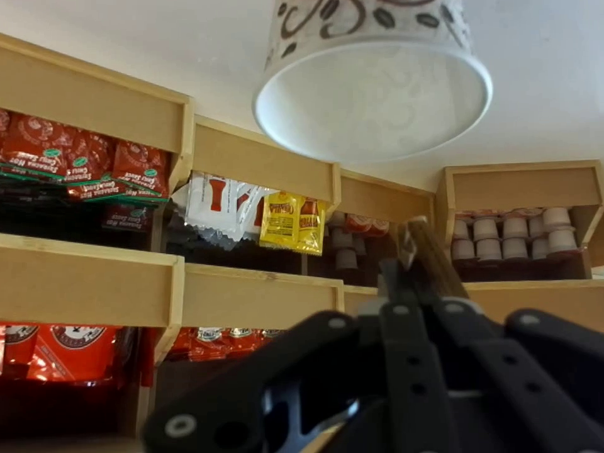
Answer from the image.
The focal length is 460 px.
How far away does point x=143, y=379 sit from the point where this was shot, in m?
Maybe 0.334 metres.
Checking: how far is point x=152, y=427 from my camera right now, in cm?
8.4 centimetres, roughly.
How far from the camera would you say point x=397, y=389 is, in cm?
It's roughly 8.7 centimetres from the lens.
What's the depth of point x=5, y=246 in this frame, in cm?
I'd say 28.2 centimetres.
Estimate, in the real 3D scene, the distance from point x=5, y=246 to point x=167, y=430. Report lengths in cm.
Around 25.0 centimetres, point to point.
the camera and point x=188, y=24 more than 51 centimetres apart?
no
